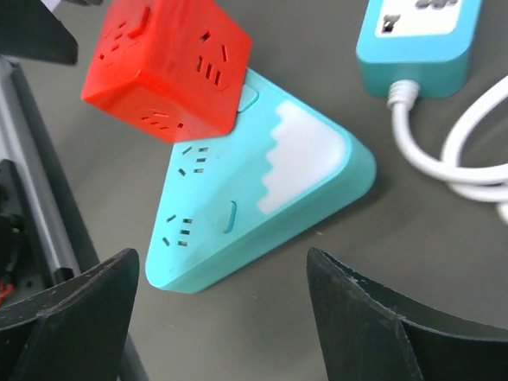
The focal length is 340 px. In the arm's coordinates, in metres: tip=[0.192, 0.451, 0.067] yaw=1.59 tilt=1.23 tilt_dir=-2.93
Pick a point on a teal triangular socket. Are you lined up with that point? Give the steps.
Teal triangular socket: at (257, 208)
Spot straight below the gripper: (267, 271)
Error right in the picture ≈ 0.013 m (measured parallel to the ground, though from here the point appears left of the landing spot)
Error up in the picture ≈ 0.023 m
Picture right, in the arm's axes = (cos(yaw), sin(yaw)) = (cos(1.59), sin(1.59)) = (-0.019, 1.000)
Picture up, in the arm's axes = (-sin(yaw), cos(yaw)) = (-1.000, -0.019)
Move = error right * picture right + error up * picture up = 0.013 * (-0.019, 1.000) + 0.023 * (-1.000, -0.019) = (-0.023, 0.013) m
New position = tip + move = (0.192, 0.451) + (-0.023, 0.013) = (0.169, 0.464) m
Distance to move = sqrt((-0.023)^2 + 0.013^2) = 0.026 m
Lined up (within 0.02 m)? 0.026 >= 0.02, so no
